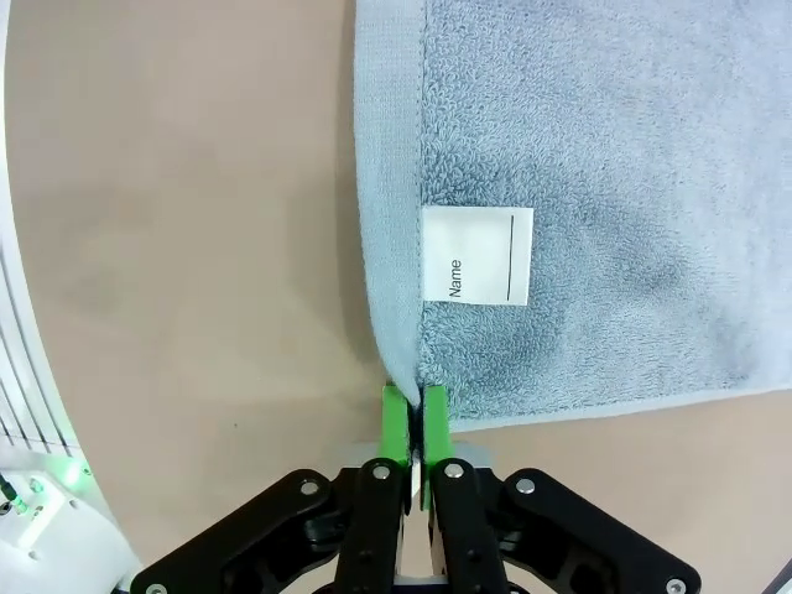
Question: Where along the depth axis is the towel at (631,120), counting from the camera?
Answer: 12.3 centimeters

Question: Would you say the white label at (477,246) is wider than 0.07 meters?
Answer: no

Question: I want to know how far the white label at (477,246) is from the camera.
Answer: 13.7 centimeters

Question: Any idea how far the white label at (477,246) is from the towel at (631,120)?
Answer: 6.7 centimeters

